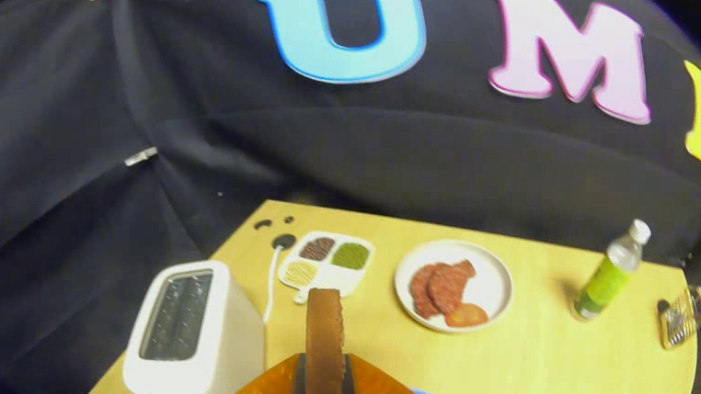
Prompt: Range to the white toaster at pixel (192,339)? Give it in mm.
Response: 258 millimetres.

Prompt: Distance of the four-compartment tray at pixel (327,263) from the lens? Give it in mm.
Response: 562 millimetres.

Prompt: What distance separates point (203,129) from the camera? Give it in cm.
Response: 79.1 centimetres.

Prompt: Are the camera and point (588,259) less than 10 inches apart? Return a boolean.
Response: False

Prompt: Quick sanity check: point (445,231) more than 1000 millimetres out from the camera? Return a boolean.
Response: False

